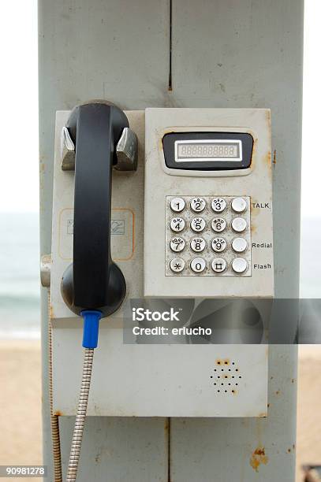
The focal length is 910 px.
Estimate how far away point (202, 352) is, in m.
0.944
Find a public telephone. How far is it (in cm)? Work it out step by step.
Position in the image: (162, 254)
Edges: (157, 415), (166, 110)
Span in the image = sqrt((166 - 157)**2 + (415 - 110)**2) = 305 px
Real span ~ 31.4 cm
Distance from the camera = focal length * real span / span in the image = 910 * 31.4 / 305 = 93.7 cm
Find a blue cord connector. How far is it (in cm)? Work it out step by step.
Position in the image: (91, 328)
Edges: (90, 347), (91, 309)
Span in the image = sqrt((91 - 90)**2 + (347 - 309)**2) = 38 px
Real span ~ 3.8 cm
Distance from the camera = focal length * real span / span in the image = 910 * 3.8 / 38 = 91.0 cm
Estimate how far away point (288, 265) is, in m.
1.038
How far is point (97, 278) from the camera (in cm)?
89.6
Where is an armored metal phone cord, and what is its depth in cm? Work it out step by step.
Position in the image: (84, 389)
Edges: (72, 480), (92, 310)
Span in the image = sqrt((92 - 72)**2 + (480 - 310)**2) = 171 px
Real span ~ 16.9 cm
Distance from the camera = focal length * real span / span in the image = 910 * 16.9 / 171 = 89.9 cm
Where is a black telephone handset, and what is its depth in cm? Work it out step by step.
Position in the image: (95, 208)
Edges: (91, 309), (98, 102)
Span in the image = sqrt((98 - 91)**2 + (309 - 102)**2) = 207 px
Real span ~ 20.5 cm
Distance from the camera = focal length * real span / span in the image = 910 * 20.5 / 207 = 90.1 cm
